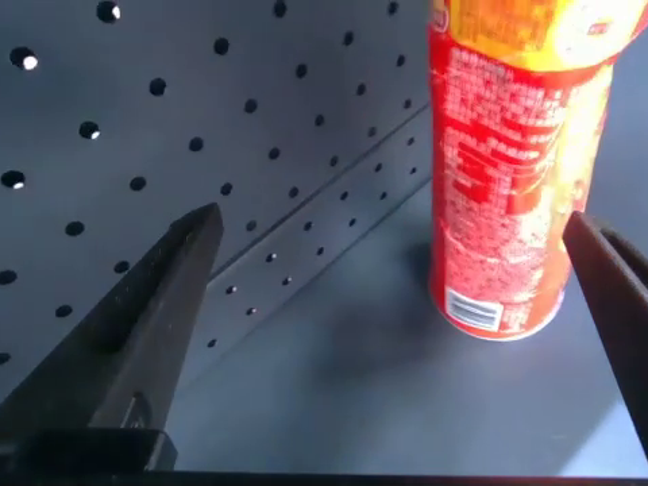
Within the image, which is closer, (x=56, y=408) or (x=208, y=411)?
(x=56, y=408)

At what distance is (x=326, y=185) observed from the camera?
0.21 m

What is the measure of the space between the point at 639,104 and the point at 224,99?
0.28m

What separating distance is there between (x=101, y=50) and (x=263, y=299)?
0.13 metres

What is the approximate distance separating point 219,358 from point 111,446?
16.4 centimetres

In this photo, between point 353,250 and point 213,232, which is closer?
point 213,232

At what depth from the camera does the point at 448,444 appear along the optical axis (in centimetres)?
18.7

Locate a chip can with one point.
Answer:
(506, 203)

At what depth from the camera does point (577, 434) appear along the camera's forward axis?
0.18 metres

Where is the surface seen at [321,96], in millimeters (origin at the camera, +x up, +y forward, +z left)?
(60, 181, 0)

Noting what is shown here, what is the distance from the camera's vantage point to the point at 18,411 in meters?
0.07

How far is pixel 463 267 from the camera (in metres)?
0.18

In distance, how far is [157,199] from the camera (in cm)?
16.0

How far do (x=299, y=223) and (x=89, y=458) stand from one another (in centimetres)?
15.6

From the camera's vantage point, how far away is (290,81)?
0.17 metres

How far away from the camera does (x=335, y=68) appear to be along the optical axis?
0.582ft

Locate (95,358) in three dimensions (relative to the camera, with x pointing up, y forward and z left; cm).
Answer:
(-2.0, 7.9, 4.0)

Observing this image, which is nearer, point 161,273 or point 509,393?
point 161,273
